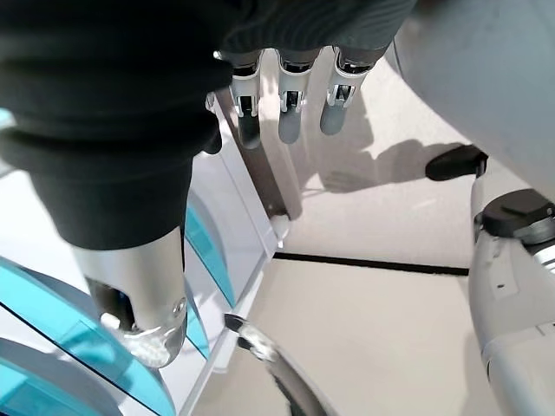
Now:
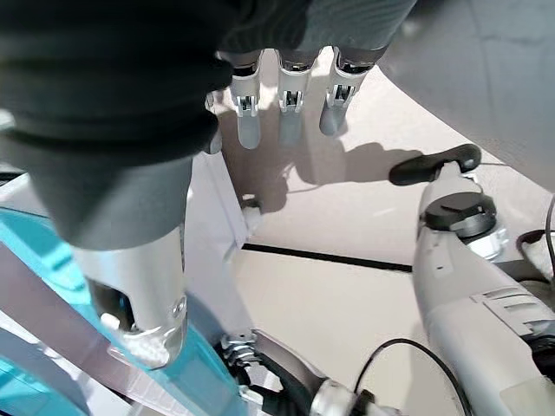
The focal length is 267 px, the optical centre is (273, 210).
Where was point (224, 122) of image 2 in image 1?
hidden
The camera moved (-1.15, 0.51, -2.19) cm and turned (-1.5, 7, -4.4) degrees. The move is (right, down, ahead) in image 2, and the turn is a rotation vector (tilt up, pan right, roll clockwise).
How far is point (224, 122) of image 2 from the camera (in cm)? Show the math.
In image 1: hidden, so can't triangulate
Depth ≈ 83.4 cm
